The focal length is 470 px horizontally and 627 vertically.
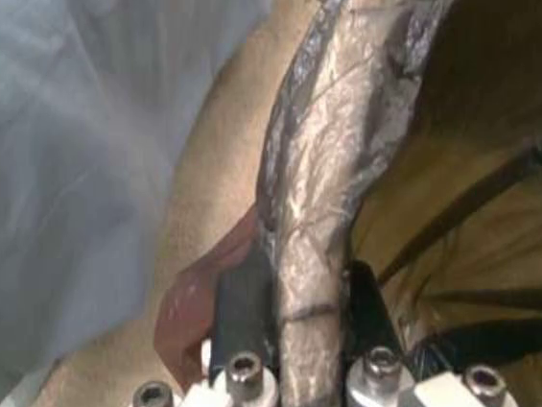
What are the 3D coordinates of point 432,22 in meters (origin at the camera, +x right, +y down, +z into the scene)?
(0.037, -0.031, 0.113)

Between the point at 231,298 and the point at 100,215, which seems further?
the point at 100,215

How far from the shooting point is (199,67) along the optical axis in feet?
1.213

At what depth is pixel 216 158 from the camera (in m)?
0.565

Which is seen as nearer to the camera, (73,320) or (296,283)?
(296,283)

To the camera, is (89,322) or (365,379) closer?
(365,379)

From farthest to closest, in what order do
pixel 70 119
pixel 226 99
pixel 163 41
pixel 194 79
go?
pixel 226 99 > pixel 194 79 > pixel 163 41 > pixel 70 119

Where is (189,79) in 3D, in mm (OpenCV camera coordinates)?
(-62, -70, 358)

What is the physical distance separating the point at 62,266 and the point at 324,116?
221 millimetres

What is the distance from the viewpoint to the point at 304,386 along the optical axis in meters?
0.097

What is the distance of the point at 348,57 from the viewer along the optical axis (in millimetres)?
110

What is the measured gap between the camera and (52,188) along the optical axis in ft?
0.810

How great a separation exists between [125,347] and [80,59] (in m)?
0.278

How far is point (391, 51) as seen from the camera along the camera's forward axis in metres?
0.110

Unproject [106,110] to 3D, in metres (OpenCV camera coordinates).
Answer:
(-0.091, -0.038, 0.255)

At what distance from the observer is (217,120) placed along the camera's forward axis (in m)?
0.604

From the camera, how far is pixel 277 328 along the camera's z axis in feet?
0.349

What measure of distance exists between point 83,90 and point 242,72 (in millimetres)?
441

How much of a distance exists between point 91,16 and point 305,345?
0.611ft

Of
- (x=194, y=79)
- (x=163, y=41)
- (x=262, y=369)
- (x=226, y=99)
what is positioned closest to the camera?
(x=262, y=369)

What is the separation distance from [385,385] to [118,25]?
8.27 inches

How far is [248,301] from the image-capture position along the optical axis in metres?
0.118

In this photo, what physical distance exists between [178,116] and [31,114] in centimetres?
14.0
